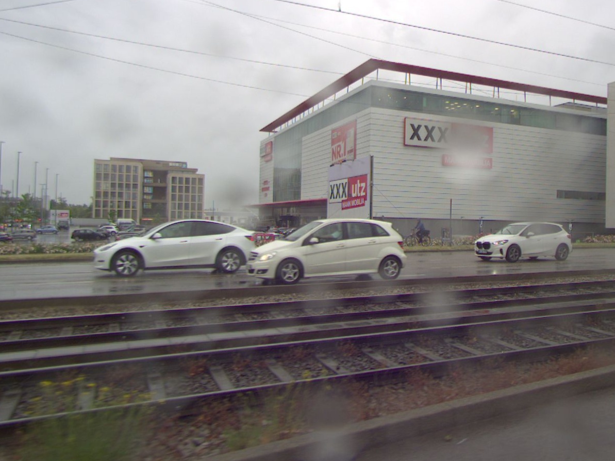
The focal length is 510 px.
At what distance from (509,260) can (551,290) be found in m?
7.72

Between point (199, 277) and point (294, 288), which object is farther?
point (199, 277)

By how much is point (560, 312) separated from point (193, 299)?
691 centimetres

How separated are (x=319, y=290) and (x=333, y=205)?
93.7ft

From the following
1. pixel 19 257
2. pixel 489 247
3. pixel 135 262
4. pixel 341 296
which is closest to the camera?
pixel 341 296

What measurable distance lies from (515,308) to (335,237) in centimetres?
509

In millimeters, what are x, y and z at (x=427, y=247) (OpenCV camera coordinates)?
(7017, 937, 29273)

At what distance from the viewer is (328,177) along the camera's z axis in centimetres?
4056

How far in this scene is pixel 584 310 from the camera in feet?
28.4

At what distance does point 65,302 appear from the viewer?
32.1ft

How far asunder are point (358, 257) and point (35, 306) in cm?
706

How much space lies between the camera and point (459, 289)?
1129 centimetres

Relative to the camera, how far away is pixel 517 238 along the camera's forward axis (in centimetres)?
1972

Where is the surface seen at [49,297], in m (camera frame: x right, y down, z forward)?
(-4.64, 1.16, 9.73)

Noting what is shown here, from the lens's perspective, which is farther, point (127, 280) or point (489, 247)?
point (489, 247)

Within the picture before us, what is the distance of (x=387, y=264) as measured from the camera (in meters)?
13.4

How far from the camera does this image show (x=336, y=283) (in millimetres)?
11676

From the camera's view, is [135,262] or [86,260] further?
[86,260]

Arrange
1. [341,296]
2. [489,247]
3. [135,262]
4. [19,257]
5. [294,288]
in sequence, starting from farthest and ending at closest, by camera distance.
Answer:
1. [19,257]
2. [489,247]
3. [135,262]
4. [294,288]
5. [341,296]

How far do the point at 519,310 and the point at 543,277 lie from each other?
5.63m

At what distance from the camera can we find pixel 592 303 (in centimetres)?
944

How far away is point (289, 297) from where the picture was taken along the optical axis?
35.2 feet

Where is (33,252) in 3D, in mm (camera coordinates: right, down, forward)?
(-11869, 858, 23441)
